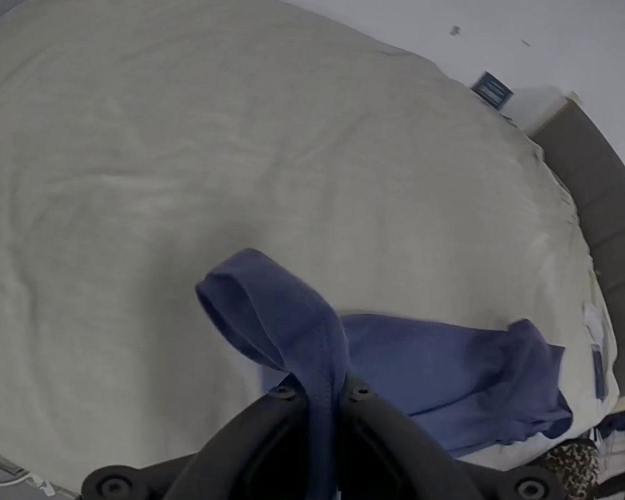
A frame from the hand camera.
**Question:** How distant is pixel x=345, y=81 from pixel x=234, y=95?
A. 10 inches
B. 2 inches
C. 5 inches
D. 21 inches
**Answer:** A. 10 inches

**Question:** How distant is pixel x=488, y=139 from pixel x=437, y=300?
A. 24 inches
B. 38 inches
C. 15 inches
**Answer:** A. 24 inches

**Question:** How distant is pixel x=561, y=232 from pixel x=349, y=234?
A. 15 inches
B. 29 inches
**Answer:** B. 29 inches

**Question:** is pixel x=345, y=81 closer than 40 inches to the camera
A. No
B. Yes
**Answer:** B. Yes

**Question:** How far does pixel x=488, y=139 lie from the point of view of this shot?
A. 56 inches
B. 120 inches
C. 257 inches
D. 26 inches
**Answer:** D. 26 inches

